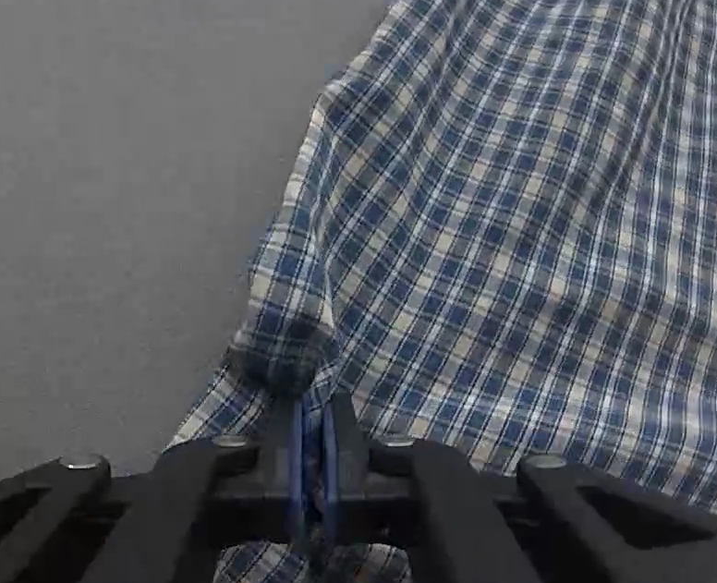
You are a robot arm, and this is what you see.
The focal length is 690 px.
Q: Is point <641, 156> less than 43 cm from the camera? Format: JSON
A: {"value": true}
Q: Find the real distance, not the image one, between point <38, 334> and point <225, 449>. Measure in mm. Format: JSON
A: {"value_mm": 103}
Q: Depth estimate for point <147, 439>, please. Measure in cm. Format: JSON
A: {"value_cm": 18}
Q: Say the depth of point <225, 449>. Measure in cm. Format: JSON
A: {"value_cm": 11}
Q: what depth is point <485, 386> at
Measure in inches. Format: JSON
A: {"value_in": 7}
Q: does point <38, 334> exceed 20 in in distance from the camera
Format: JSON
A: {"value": false}
